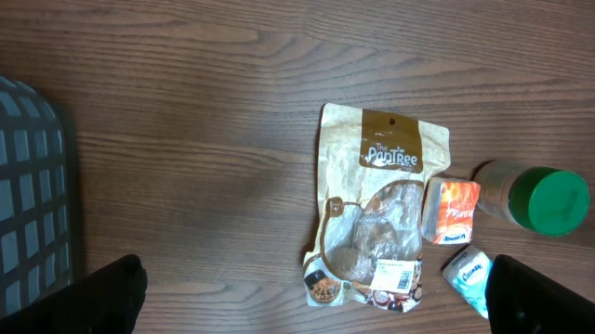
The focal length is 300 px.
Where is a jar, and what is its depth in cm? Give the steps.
Position in the image: (532, 195)
Endpoints: (525, 228), (536, 166)
Apparent size = √((536 - 525)² + (228 - 166)²) = 63 px
Actual size ≈ 6.3 cm
Distance = focal length · actual size / apparent size = 300 · 6.3 / 63 = 30.0 cm
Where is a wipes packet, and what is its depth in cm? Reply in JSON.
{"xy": [466, 272], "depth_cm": 35.6}
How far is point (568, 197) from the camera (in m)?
0.29
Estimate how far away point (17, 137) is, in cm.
21.1
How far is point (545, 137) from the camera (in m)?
0.37
